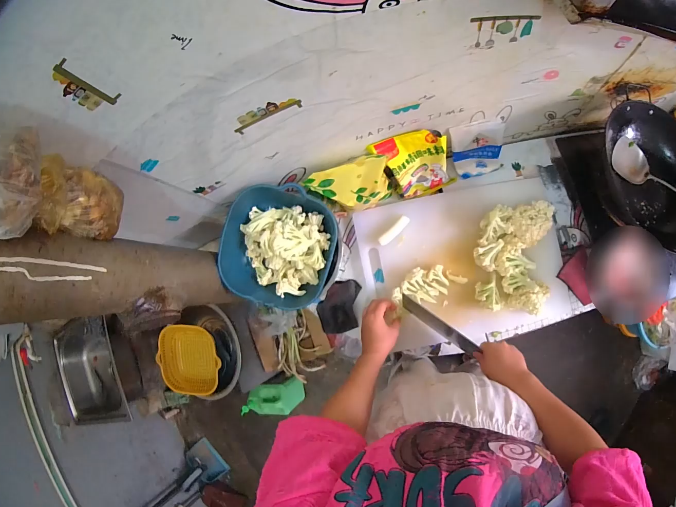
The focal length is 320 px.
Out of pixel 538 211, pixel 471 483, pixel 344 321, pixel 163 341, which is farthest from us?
pixel 163 341

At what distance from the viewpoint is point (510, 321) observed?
599mm

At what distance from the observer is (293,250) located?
0.592 meters

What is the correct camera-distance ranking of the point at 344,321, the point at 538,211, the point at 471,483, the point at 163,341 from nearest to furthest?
the point at 471,483, the point at 538,211, the point at 344,321, the point at 163,341

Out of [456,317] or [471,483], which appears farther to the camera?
[456,317]

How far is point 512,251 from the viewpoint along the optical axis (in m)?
0.561

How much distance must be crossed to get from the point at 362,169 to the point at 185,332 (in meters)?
0.852

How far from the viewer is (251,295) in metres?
0.580

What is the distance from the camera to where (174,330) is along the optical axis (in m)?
1.008

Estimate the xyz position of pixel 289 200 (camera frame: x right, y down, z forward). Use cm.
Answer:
(-9.7, -10.4, 61.6)

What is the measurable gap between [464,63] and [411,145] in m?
0.218

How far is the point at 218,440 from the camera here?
153.2 cm

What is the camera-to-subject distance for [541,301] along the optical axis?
0.529 meters

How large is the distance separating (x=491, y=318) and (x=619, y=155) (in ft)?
1.494

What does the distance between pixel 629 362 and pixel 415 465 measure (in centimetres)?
154.2

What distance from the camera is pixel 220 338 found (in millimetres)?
1085

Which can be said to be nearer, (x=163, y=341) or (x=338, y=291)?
(x=338, y=291)

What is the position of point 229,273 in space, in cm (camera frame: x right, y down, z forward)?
(-20.9, 3.4, 58.2)

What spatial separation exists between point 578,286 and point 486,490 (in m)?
0.551

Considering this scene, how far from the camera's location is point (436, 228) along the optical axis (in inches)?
25.54

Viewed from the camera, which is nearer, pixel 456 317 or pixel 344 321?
pixel 456 317

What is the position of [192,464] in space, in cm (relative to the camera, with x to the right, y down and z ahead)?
(-94.5, 118.9, 144.3)

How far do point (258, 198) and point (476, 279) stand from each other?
46.7cm
